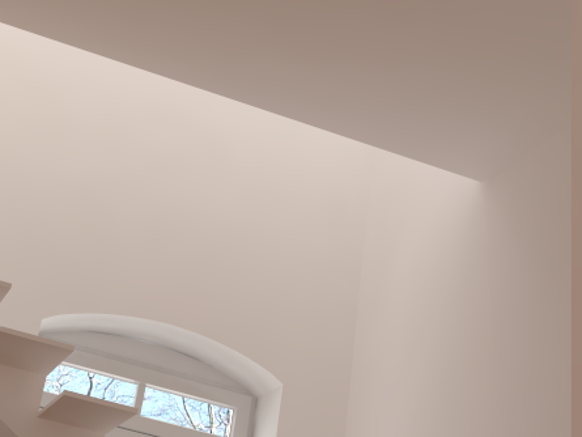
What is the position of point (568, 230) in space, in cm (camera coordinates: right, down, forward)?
(111, 4, 479)

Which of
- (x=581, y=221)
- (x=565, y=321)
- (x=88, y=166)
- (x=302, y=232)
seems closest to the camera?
(x=581, y=221)

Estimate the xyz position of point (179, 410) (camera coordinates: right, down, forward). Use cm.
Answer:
(-77, 131, 808)

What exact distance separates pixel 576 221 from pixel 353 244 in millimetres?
3913

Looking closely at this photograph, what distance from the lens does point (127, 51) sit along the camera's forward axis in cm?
487

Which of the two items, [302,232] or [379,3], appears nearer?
[379,3]

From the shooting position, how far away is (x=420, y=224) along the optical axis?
19.8 ft

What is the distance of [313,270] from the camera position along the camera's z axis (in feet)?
21.1

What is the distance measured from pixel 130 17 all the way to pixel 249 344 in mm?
2136

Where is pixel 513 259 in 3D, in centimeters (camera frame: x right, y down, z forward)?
(95, 17, 511)

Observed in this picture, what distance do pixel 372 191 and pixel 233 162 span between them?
0.84m

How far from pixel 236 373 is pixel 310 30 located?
7.82 feet

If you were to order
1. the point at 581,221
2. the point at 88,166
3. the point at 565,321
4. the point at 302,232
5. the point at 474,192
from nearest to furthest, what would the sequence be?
the point at 581,221 → the point at 565,321 → the point at 474,192 → the point at 88,166 → the point at 302,232

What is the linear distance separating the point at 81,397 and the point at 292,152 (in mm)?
2522

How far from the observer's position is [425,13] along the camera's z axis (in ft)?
14.3

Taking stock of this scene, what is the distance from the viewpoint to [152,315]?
5.95 m

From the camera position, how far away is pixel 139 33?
4.73 meters

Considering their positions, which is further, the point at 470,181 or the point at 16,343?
the point at 470,181

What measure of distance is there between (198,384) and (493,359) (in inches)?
72.9

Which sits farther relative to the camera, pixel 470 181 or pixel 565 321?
pixel 470 181

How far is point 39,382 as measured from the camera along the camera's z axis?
4906mm

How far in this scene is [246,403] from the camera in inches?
251

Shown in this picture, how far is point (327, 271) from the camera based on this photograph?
21.2 ft
